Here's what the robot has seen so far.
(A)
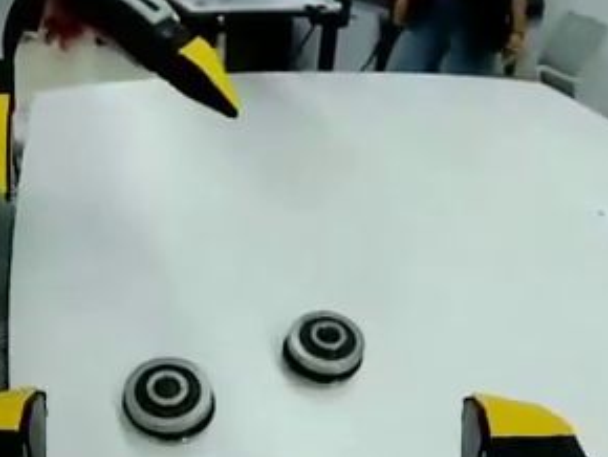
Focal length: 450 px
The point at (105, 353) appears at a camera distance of 219 millimetres.
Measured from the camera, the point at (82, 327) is 228 millimetres away.
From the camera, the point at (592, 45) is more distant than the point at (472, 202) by 1318 millimetres.
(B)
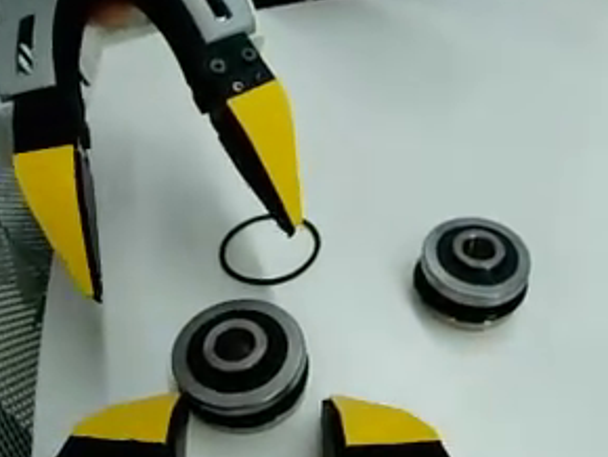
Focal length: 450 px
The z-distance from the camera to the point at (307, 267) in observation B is 180 millimetres.
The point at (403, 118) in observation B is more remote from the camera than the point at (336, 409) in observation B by 169 millimetres.
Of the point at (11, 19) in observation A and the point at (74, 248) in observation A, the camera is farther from the point at (74, 248) in observation A.
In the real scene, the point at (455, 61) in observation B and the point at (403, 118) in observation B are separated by 124 millimetres, point to point.
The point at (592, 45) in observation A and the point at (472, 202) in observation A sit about 2035 millimetres from each other.
